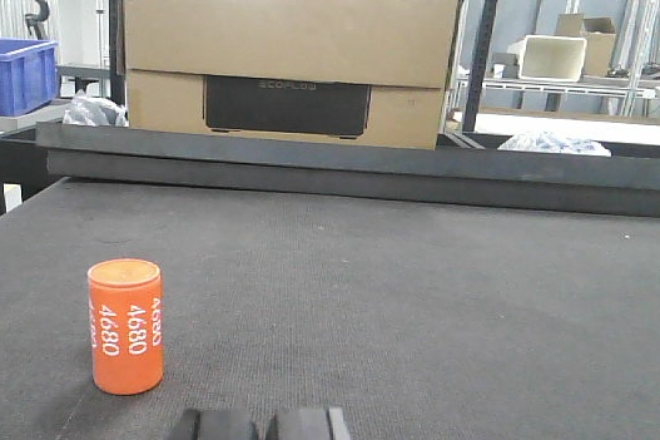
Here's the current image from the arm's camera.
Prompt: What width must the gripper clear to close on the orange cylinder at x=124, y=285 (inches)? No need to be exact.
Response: 2 inches

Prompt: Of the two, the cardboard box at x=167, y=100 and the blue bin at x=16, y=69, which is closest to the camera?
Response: The cardboard box

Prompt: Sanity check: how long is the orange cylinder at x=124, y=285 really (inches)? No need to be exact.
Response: 3 inches

